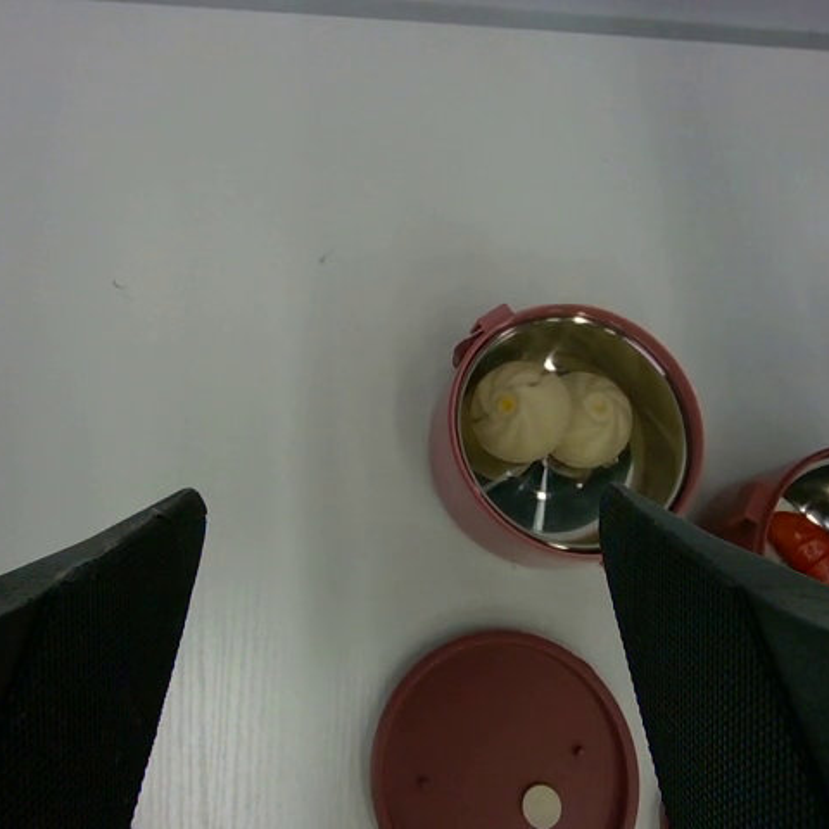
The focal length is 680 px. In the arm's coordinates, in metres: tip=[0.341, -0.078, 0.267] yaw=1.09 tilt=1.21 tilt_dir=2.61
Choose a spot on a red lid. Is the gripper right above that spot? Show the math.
Red lid: pixel (501, 729)
Going straight down, the gripper lands at: (347, 591)
Gap right in the image ≈ 0.085 m
Gap up in the image ≈ -0.075 m
Image right, in the arm's axes = (cos(yaw), sin(yaw)) = (cos(1.09), sin(1.09)) = (0.462, 0.887)
Image up, in the arm's axes = (-sin(yaw), cos(yaw)) = (-0.887, 0.462)
Move = gap right × image right + gap up × image up = 0.085 × (0.462, 0.887) + (-0.075) × (-0.887, 0.462) = (0.106, 0.041) m
New position = tip + move = (0.341, -0.078) + (0.106, 0.041) = (0.447, -0.037) m
Length of the move = √(0.106² + 0.041²) = 0.114 m
Lined up (within 0.02 m)? 0.114 ≥ 0.02, so no
